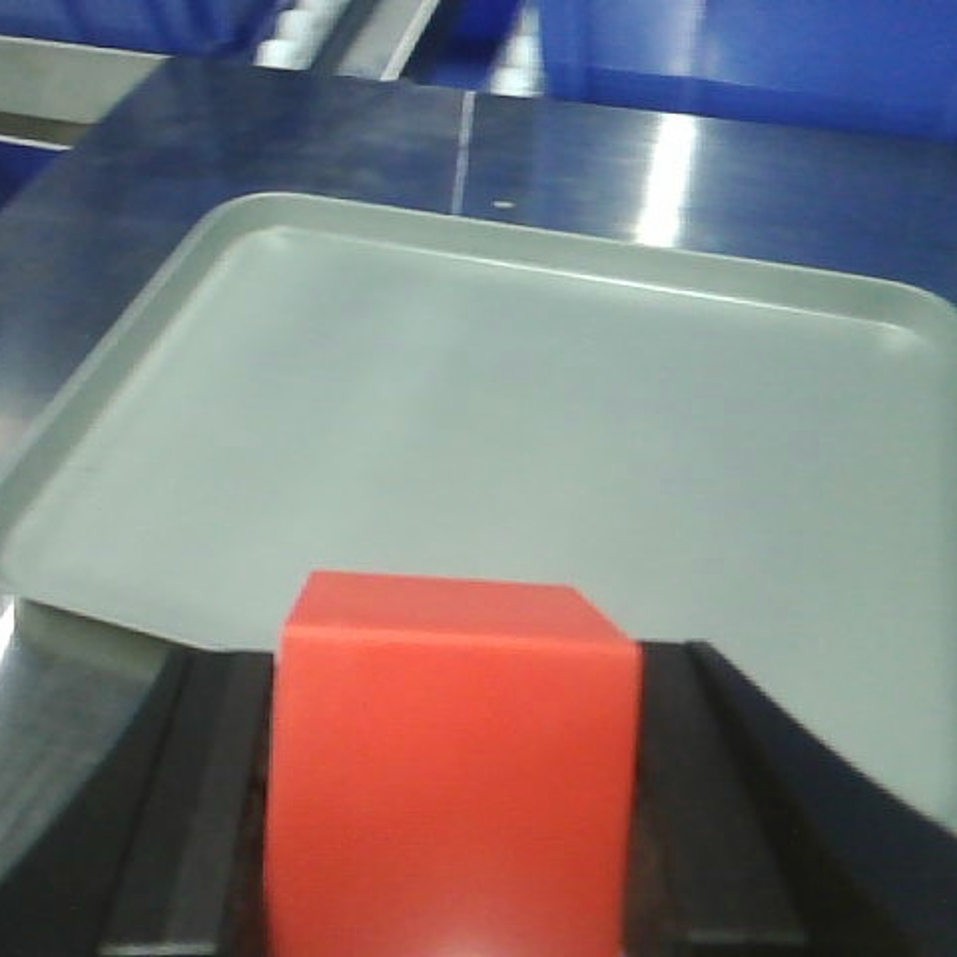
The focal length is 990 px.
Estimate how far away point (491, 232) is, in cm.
44.3
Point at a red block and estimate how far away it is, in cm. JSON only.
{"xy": [449, 770], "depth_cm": 9.2}
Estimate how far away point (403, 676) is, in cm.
9.0
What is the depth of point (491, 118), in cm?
53.7
